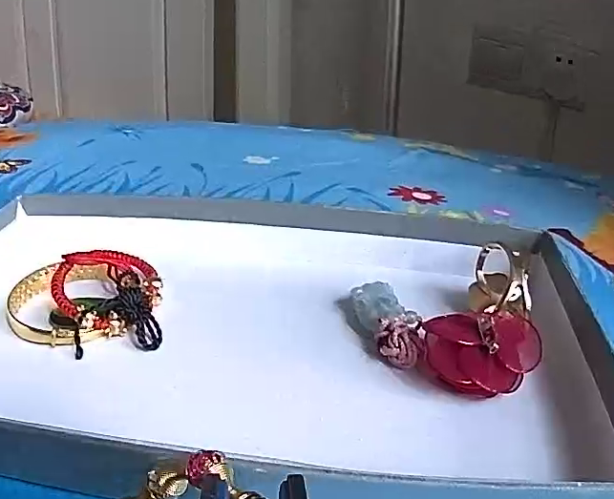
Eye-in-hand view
The camera is separated from point (321, 197) by 41 cm.
The camera sees point (430, 338) at a depth of 22 cm.
A straight line from point (321, 197) to point (213, 103) would be 58 cm long.
From the lens, point (213, 103) is about 93 cm away.
